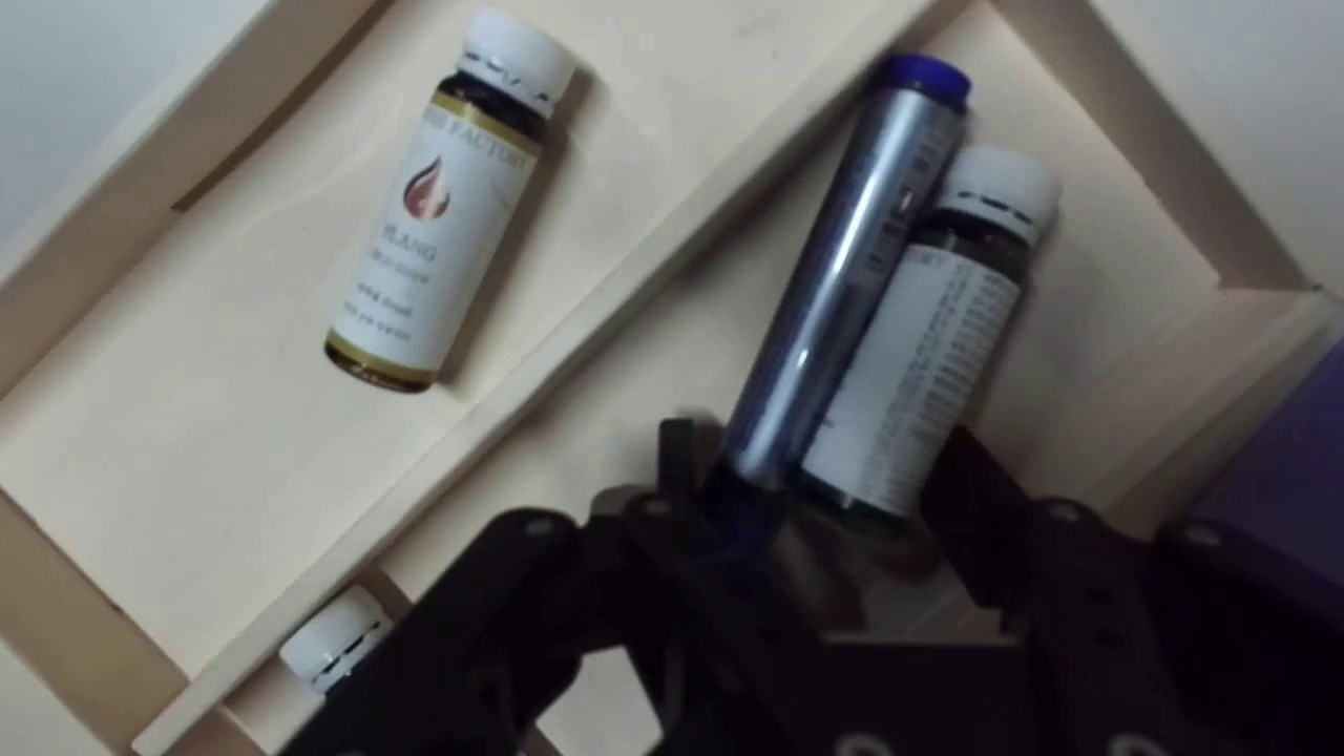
### Is it true that the white-capped bottle @ [914, 378] is anywhere but the right half of the image?
No

### Assuming grippers parked at each side edge of the image and the closer one picks things up, will the right gripper pick up the white-capped bottle @ [914, 378]?
Yes

